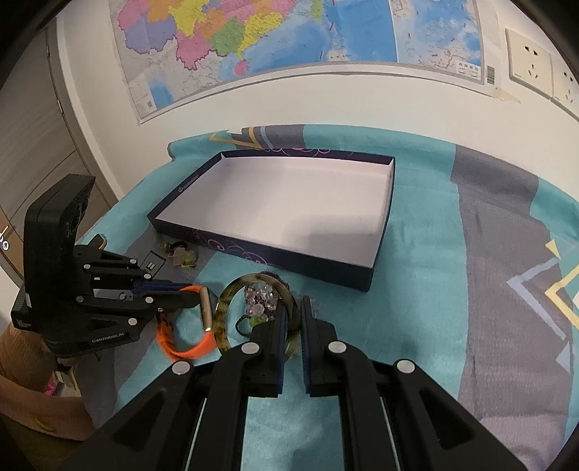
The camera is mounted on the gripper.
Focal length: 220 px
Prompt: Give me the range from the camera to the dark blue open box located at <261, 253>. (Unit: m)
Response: 0.20 m

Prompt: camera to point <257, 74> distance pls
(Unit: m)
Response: 0.31 m

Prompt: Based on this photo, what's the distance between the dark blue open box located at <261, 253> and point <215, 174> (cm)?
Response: 22 cm

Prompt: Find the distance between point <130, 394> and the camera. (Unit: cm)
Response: 13 cm

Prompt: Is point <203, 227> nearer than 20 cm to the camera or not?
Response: no

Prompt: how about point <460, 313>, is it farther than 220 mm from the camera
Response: no

